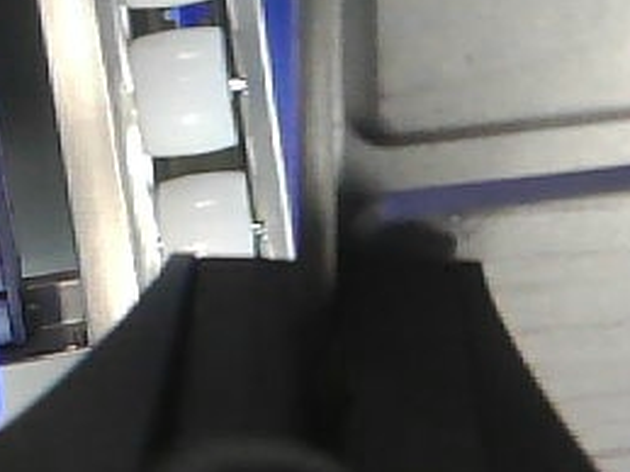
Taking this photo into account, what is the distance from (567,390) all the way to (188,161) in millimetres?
157

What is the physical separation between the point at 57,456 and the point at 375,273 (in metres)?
0.039

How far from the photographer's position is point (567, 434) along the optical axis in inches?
3.49

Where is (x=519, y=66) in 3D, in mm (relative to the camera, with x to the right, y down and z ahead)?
(21, -17, 121)

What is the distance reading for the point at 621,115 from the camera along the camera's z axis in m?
0.127

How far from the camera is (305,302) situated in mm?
106

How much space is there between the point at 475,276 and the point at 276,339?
0.070 feet

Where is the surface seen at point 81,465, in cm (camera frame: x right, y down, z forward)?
(-1.5, 1.4, 7.8)

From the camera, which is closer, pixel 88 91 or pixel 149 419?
pixel 149 419

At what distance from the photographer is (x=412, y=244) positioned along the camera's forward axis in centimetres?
12.3

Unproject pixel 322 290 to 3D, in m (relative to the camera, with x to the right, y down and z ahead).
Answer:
(0.001, 0.005, 0.108)

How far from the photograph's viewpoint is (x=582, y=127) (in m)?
0.126

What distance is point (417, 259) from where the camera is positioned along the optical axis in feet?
0.384

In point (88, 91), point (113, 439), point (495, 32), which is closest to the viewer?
point (113, 439)

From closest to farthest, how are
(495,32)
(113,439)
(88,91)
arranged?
(113,439) < (495,32) < (88,91)

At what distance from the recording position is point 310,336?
10.2 cm

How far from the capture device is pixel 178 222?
284 mm

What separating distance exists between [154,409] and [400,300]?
0.090ft

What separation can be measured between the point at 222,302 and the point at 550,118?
0.042m

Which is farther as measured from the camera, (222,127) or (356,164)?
(222,127)

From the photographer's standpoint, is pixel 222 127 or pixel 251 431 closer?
pixel 251 431

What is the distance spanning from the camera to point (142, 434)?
8.2cm

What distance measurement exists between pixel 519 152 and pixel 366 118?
18 mm
